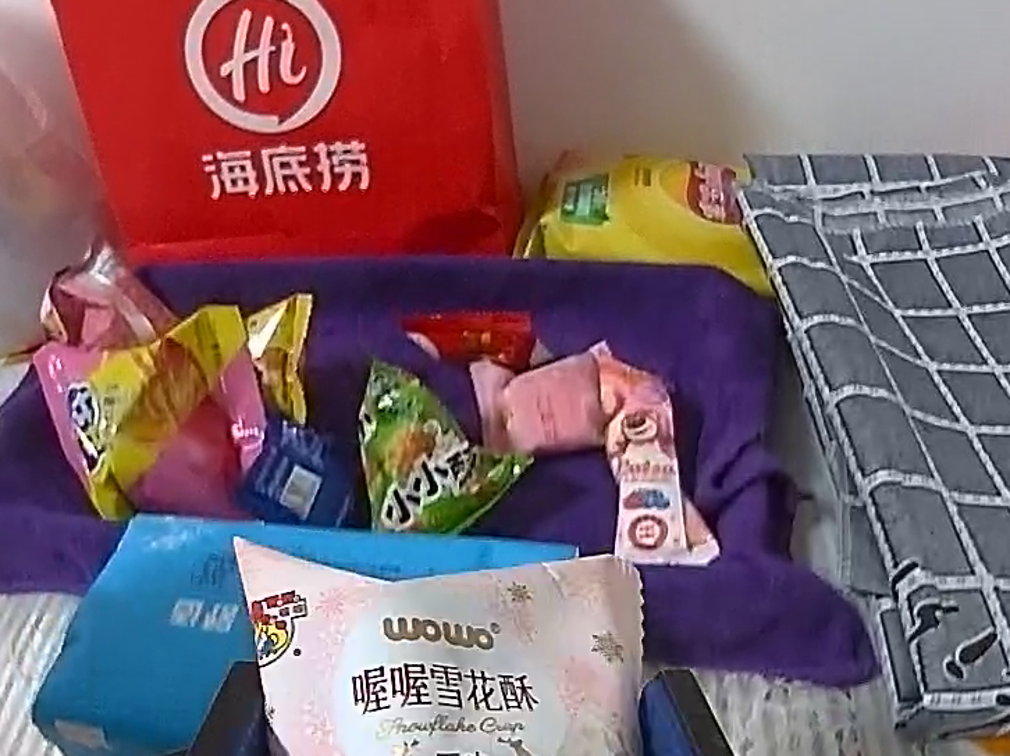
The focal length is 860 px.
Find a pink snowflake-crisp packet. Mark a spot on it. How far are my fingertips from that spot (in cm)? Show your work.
Where the fingertips would meet: at (469, 704), depth ≈ 12.9 cm
Pink snowflake-crisp packet: at (433, 710), depth ≈ 10.0 cm
Ahead = object depth - fingertip depth = 10.0 - 12.9 = -2.9 cm
Right of the fingertips ≈ -0.5 cm
Down from the fingertips ≈ -0.7 cm
Straight-line distance = sqrt(ahead^2 + right^2 + down^2) = sqrt((-2.9)^2 + (-0.5)^2 + (-0.7)^2) = 3.0 cm
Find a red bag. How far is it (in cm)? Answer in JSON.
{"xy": [278, 7], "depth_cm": 36.2}
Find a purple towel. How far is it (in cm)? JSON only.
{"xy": [24, 521], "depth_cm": 31.8}
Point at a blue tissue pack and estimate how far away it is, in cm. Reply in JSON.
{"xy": [155, 635], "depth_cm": 23.9}
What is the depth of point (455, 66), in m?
0.371
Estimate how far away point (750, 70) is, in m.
0.465
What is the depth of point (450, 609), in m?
0.110
